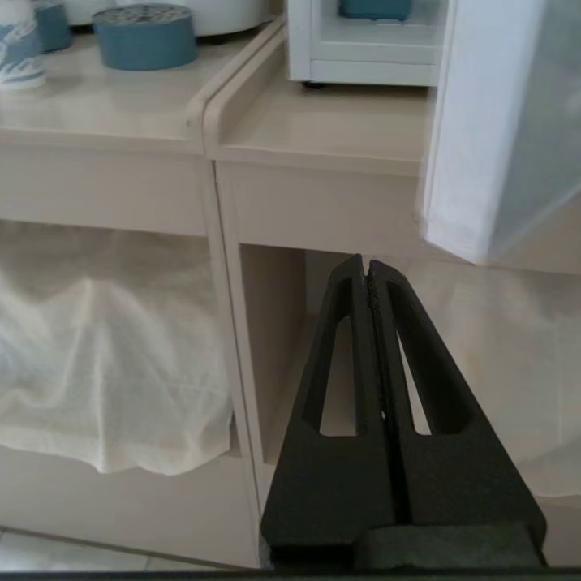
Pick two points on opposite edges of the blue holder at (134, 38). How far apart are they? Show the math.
True size ≈ 11.2 cm
Edge pixels: (98, 42), (193, 32)
Size in pixels = √((193 − 98)² + (42 − 32)²) = 96 px
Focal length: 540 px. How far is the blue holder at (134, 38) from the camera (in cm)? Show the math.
Distance = focal length × true size / size in pixels = 540 × 11.2 / 96 = 63.0 cm
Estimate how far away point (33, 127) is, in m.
0.492
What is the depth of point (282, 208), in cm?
50.3
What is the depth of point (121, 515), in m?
0.963
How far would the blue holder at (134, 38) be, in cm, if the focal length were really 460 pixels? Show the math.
Distance = focal length × true size / size in pixels = 460 × 11.2 / 96 = 53.7 cm
